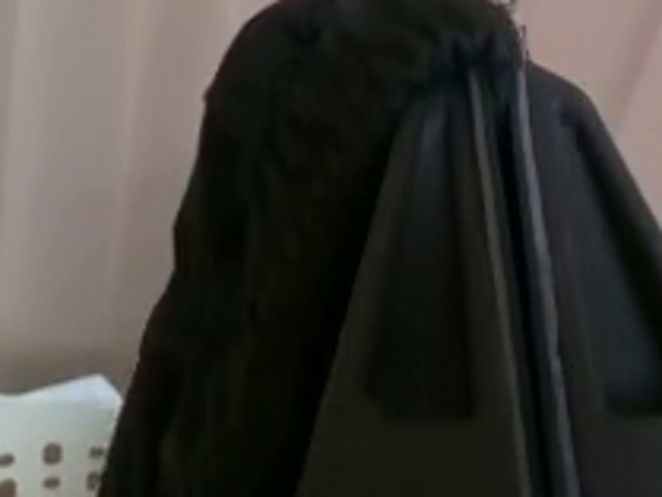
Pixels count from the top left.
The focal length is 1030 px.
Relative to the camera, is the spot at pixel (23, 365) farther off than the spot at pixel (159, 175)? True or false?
True
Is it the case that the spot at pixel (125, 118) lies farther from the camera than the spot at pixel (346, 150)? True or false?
True
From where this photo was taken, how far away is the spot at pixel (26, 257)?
1071 millimeters
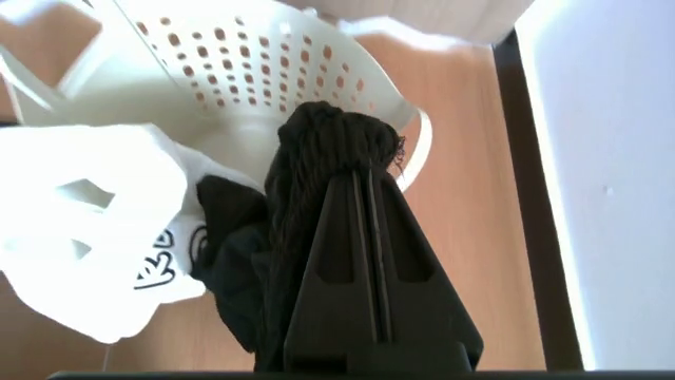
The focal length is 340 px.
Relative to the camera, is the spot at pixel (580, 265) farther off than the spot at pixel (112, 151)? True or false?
True
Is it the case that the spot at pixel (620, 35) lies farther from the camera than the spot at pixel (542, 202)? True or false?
False
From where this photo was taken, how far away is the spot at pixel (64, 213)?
342 millimeters
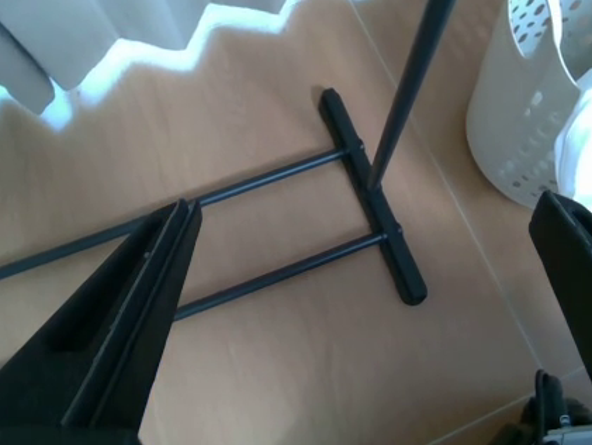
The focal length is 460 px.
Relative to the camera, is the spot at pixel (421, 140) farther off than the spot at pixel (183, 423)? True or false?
True
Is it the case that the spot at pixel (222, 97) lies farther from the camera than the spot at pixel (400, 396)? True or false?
True
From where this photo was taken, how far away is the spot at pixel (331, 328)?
742 millimeters
